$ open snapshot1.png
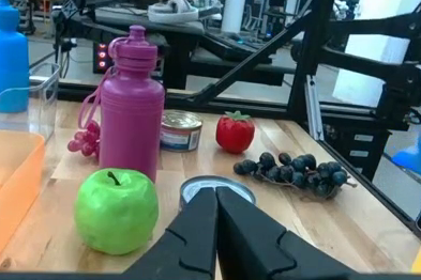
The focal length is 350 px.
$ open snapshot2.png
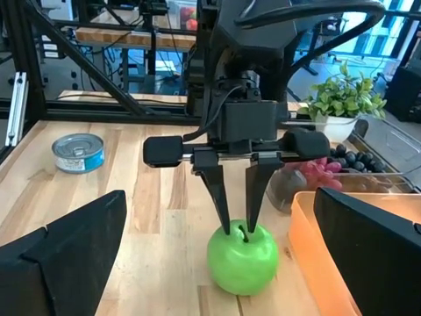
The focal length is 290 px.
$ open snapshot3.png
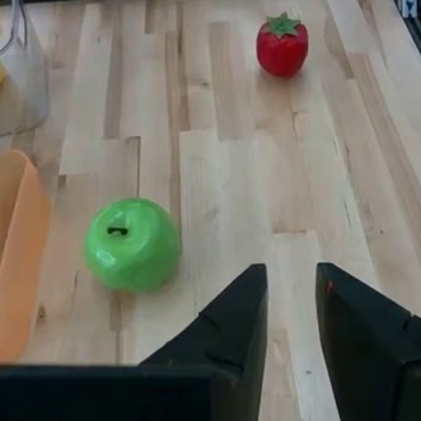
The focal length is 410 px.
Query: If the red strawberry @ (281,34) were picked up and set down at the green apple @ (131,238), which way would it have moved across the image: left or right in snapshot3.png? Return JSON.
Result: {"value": "left"}
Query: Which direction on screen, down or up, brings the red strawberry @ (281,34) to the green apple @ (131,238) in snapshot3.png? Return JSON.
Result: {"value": "down"}
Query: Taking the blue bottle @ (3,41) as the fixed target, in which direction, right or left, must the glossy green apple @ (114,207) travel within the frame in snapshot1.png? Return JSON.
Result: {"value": "left"}
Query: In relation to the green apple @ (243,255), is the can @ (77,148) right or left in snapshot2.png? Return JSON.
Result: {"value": "left"}
